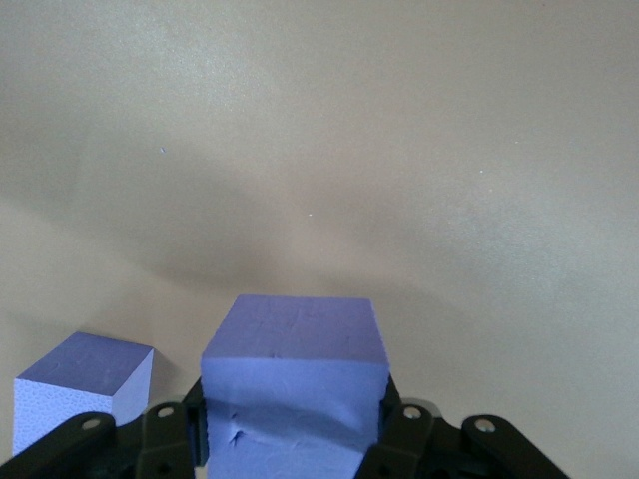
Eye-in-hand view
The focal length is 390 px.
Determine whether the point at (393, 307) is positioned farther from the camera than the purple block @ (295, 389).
yes
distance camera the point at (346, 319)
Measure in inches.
around 5.8 inches
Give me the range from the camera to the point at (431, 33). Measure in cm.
around 23.8 centimetres
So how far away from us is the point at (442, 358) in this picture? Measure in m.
around 0.296 metres
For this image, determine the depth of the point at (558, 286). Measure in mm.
around 282 millimetres
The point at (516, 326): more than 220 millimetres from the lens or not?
yes
